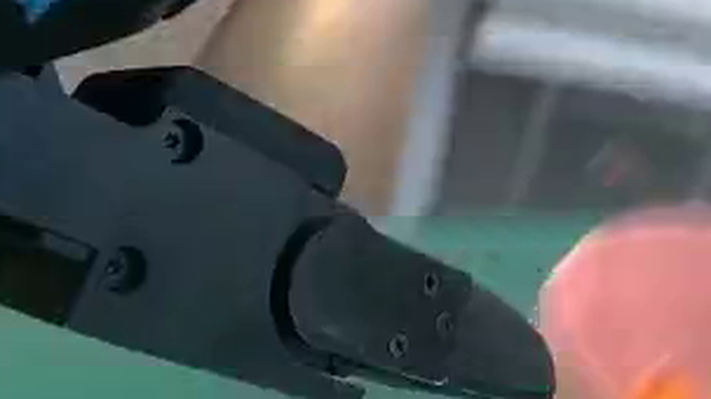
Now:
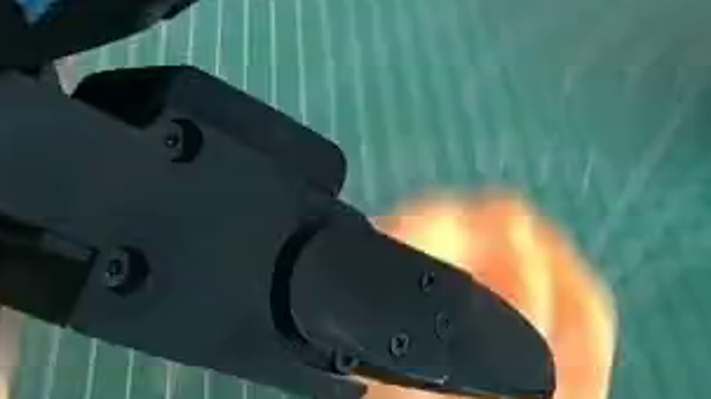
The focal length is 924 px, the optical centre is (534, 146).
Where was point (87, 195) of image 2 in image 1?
on the gripper
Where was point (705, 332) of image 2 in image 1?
out of view
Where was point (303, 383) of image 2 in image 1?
on the gripper
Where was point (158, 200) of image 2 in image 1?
on the gripper
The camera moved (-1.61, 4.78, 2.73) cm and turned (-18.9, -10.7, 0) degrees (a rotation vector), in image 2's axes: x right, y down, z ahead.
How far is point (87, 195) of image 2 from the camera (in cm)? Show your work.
Match in image 1: it moves with the camera, so can't triangulate
Depth by eye ~ 7.5 cm
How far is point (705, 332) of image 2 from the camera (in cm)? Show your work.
Match in image 1: out of view, so can't triangulate
Depth by eye ~ 27.4 cm
